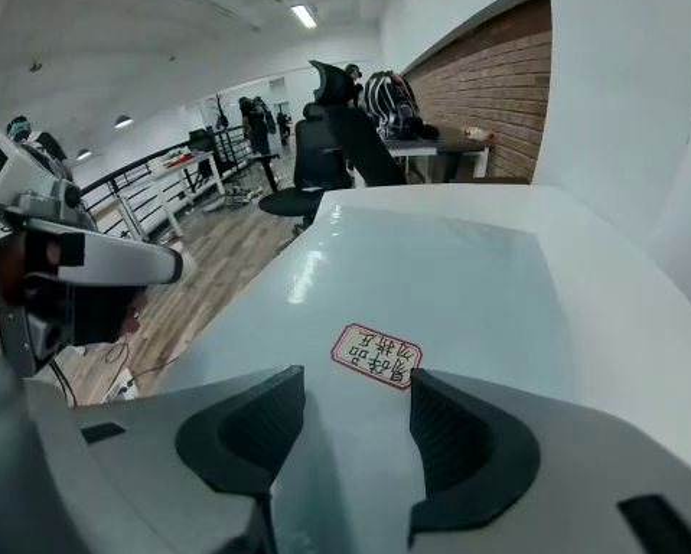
pixel 191,280 vs pixel 238,232 farther	Pixel 238,232
distance from pixel 238,232 to pixel 182,326	1.2 m
range delta pixel 254,222 minus pixel 202,266	0.5 m
nearest to cam (pixel 207,244|pixel 404,110)	Pixel 404,110
pixel 182,326 observed depth	1.3 m
